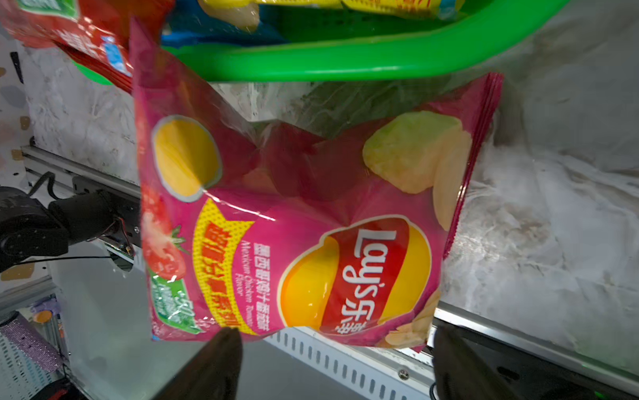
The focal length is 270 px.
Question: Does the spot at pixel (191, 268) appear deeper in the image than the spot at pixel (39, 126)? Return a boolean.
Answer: False

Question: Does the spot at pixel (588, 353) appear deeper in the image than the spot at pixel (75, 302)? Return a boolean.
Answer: False

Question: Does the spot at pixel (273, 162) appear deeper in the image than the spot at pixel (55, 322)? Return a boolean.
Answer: False

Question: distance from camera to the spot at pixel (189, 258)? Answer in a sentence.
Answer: The camera is separated from the spot at pixel (189, 258) by 14.4cm.

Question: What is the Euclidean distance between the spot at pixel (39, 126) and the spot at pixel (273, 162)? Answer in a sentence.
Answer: Between the spot at pixel (39, 126) and the spot at pixel (273, 162), the distance is 63.3cm.

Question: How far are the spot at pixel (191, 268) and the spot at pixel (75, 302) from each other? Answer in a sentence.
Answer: The spot at pixel (191, 268) and the spot at pixel (75, 302) sit about 69.0cm from each other.

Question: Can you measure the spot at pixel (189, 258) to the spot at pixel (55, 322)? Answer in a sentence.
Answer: The estimated distance from the spot at pixel (55, 322) to the spot at pixel (189, 258) is 84.1cm.

